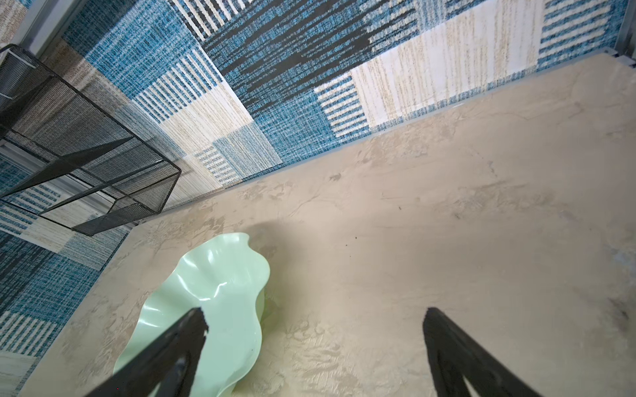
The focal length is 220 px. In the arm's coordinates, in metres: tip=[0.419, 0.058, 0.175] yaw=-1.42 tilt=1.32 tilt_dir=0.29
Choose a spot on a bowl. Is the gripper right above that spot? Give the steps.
Bowl: pixel (220, 302)
Going straight down, the gripper lands at: (400, 386)
Gap right in the image ≈ -0.243 m
Gap up in the image ≈ 0.113 m
Image right, in the arm's axes = (cos(yaw), sin(yaw)) = (cos(-1.42), sin(-1.42)) = (0.150, -0.989)
Image up, in the arm's axes = (-sin(yaw), cos(yaw)) = (0.989, 0.150)
Move = gap right * image right + gap up * image up = -0.243 * (0.150, -0.989) + 0.113 * (0.989, 0.150) = (0.075, 0.257) m
Target = tip + move = (0.419, 0.058) + (0.075, 0.257) = (0.494, 0.315) m
Length of the move = sqrt(0.075^2 + 0.257^2) = 0.268 m
Lined up (within 0.02 m)? 0.268 >= 0.02, so no
